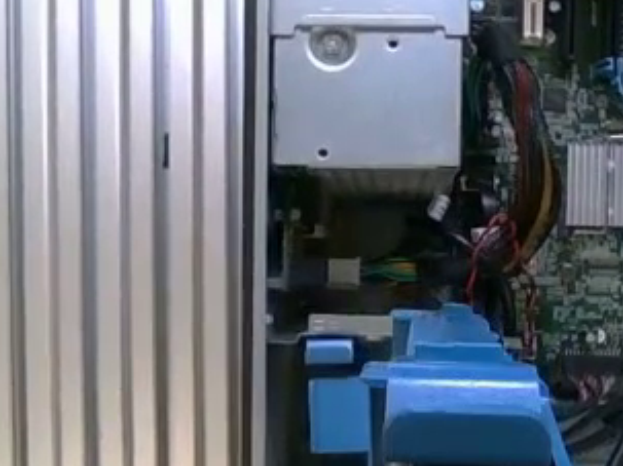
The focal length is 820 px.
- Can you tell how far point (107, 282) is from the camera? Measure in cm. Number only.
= 44.2
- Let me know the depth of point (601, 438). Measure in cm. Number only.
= 40.2
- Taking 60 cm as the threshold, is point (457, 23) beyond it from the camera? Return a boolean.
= False
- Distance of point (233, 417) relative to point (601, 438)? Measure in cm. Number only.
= 19.4
